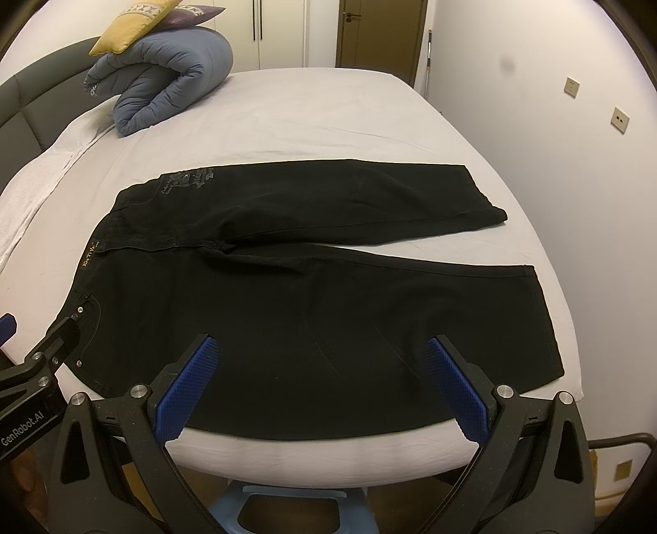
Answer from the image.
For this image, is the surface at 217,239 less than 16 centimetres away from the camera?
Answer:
no
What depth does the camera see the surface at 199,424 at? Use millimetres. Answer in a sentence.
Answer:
The estimated depth of the surface at 199,424 from the camera is 210 millimetres.
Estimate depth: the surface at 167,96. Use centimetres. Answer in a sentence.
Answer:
In camera coordinates, the surface at 167,96 has a depth of 65.2 centimetres.
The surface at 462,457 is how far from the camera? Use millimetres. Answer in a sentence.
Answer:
The z-distance from the camera to the surface at 462,457 is 205 millimetres.
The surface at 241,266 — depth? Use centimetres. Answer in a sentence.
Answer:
From where the picture was taken, the surface at 241,266 is about 33.0 centimetres away.
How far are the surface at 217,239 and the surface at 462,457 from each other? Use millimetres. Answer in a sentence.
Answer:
Measured point to point, the surface at 217,239 and the surface at 462,457 are 433 millimetres apart.
